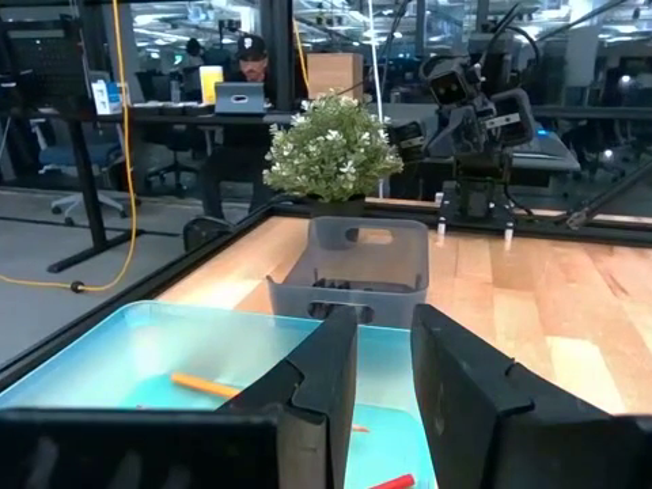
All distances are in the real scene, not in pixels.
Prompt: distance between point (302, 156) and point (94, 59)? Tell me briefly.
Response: The distance of point (302, 156) from point (94, 59) is about 80.4 inches.

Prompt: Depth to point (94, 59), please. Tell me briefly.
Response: The camera sees point (94, 59) at a depth of 84.0 inches.

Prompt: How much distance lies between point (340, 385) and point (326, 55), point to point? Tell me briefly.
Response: The distance separating point (340, 385) and point (326, 55) is roughly 48.8 inches.

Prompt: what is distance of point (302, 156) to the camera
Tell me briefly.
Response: The range from the camera to point (302, 156) is 22.5 inches.

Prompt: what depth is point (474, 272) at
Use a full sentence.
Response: The distance from the camera to point (474, 272) comes out to 22.1 inches.

